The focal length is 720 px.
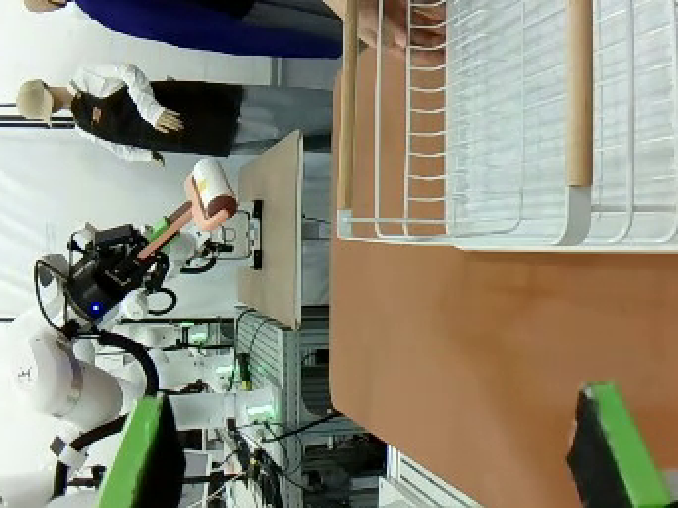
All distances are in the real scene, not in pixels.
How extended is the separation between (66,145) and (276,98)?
3.422ft

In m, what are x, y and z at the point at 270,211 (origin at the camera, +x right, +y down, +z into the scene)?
(-0.232, -0.143, 2.415)

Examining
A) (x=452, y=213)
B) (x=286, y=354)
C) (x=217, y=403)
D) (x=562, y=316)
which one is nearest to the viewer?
(x=562, y=316)

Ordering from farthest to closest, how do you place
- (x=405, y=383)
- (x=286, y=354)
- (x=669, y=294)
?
(x=286, y=354) > (x=405, y=383) > (x=669, y=294)

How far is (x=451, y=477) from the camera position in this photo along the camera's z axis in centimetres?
79.6

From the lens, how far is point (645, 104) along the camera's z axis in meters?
0.49

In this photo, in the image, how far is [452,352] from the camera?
80.1cm

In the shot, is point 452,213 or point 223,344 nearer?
point 452,213

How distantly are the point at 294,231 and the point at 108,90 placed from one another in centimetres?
114.6

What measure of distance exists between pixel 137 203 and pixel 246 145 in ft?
2.17

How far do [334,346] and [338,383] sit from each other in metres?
0.07

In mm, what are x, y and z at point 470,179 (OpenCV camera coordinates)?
(142, -80, 761)

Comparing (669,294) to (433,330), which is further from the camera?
(433,330)

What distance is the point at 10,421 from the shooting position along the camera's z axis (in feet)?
9.92

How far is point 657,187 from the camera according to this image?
18.89 inches

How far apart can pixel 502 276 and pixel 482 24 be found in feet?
0.89

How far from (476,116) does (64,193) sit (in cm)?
277.1

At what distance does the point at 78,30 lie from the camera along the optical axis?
3153 millimetres

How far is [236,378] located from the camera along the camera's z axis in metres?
2.81

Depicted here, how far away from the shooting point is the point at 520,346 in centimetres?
66.7

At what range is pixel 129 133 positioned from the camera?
271.1cm

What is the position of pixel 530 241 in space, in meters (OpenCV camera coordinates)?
(0.163, -0.011, 0.599)

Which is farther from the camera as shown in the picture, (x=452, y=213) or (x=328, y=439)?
(x=328, y=439)
